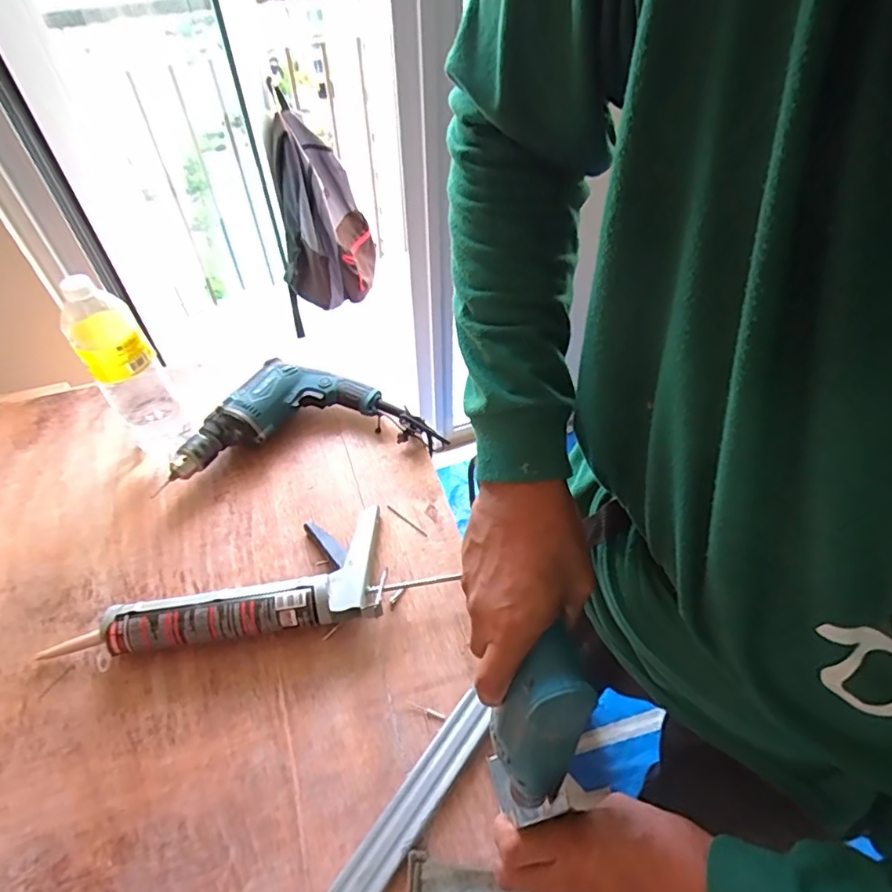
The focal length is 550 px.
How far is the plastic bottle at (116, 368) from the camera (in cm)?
70.2
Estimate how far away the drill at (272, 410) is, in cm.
78.5
